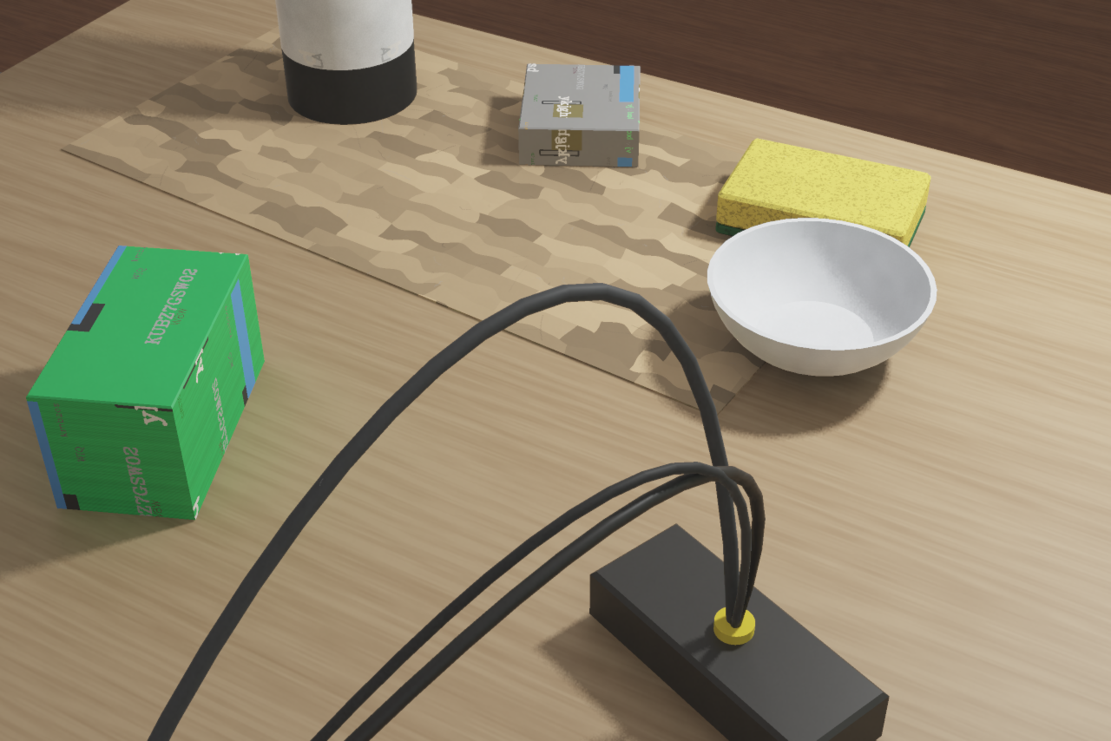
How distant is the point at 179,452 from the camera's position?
2.340 ft

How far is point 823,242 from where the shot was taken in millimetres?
866

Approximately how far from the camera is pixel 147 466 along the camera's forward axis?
2.367 feet

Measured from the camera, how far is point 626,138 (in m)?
0.973

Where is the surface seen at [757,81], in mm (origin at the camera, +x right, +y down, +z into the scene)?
(352, -503, 2723)

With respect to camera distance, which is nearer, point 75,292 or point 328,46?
point 75,292

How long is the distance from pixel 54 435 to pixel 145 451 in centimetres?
4.3

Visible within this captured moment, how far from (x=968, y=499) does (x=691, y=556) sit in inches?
6.15

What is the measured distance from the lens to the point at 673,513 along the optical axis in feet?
2.438

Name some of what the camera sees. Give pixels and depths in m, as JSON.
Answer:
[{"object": "box", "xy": [580, 115], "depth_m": 0.983}, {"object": "sponge", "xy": [820, 191], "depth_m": 0.912}]

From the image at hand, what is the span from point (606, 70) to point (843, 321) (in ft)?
0.904

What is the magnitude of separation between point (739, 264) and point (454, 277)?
0.163m

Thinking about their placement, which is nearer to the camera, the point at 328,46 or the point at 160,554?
the point at 160,554

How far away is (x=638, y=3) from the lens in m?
2.970

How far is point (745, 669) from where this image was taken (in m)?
0.631

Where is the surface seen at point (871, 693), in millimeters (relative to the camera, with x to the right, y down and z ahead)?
(126, 128, 620)

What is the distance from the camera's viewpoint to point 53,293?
88.5 cm
